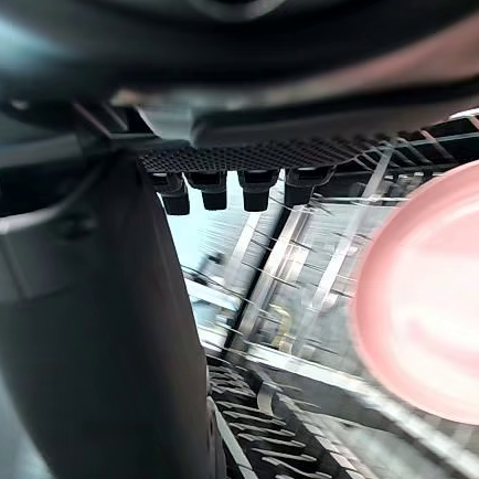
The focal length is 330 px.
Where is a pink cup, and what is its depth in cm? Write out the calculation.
Position in the image: (472, 290)
Edges: (463, 166), (463, 422)
Apparent size = 422 - 166 = 256 px
Real size ≈ 19.0 cm
Distance from the camera = focal length · real size / apparent size = 330 · 19.0 / 256 = 24.5 cm
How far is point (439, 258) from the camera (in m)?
0.285
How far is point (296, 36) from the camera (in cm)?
4.2
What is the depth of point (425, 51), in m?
0.043
